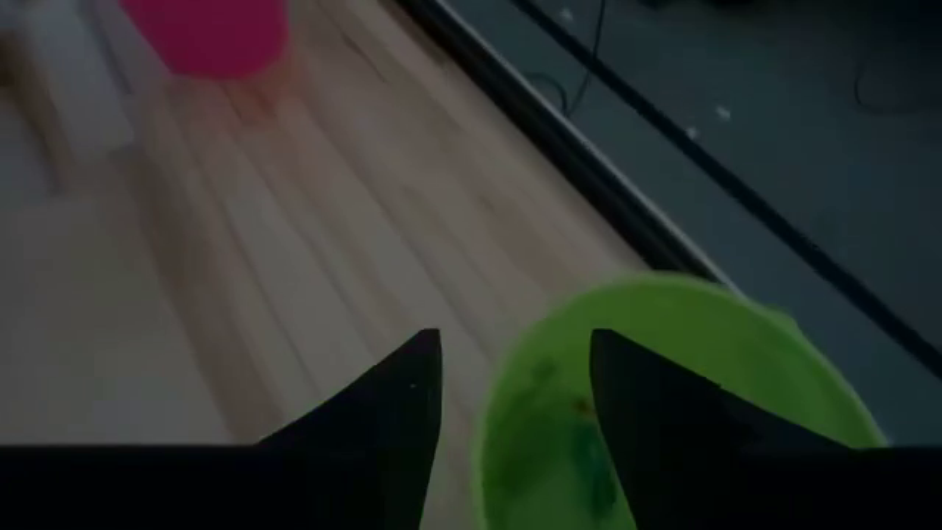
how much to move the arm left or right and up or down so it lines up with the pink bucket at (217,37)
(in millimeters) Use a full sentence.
The horizontal and vertical correction to target the pink bucket is 206 millimetres to the left and 93 millimetres up.
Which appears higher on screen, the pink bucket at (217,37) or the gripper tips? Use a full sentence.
In the camera image, the pink bucket at (217,37) appears higher than the gripper tips.
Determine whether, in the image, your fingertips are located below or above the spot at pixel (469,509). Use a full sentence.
The fingertips appear above the spot at pixel (469,509) in the image.
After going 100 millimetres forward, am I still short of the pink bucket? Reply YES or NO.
YES
